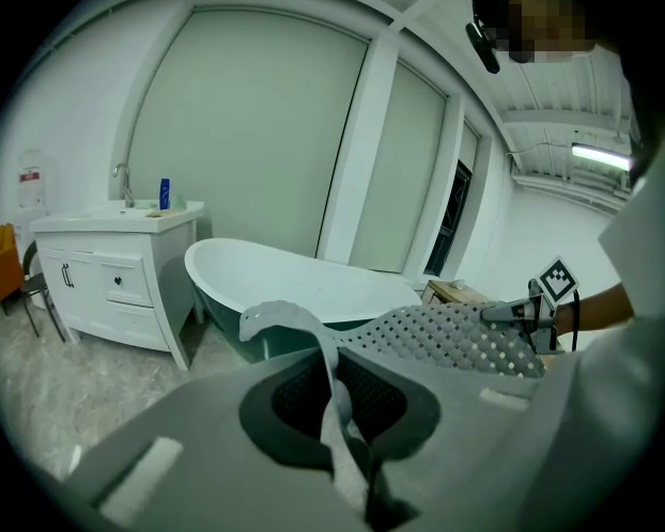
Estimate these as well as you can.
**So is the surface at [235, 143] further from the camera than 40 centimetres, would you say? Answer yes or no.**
Yes.

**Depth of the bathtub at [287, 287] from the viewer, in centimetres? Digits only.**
99.6

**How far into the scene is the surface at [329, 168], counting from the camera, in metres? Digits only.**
1.069

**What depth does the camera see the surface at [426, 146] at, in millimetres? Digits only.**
1208

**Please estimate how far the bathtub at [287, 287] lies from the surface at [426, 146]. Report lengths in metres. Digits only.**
1.755

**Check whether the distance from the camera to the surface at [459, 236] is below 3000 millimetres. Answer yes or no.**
Yes.

